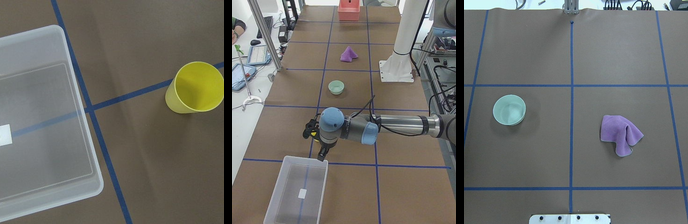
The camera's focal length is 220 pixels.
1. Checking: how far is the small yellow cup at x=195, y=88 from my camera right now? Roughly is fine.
~40 cm
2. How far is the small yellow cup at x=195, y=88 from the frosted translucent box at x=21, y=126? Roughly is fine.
~32 cm
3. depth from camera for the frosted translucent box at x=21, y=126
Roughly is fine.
~38 cm
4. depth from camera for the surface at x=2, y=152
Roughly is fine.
~37 cm
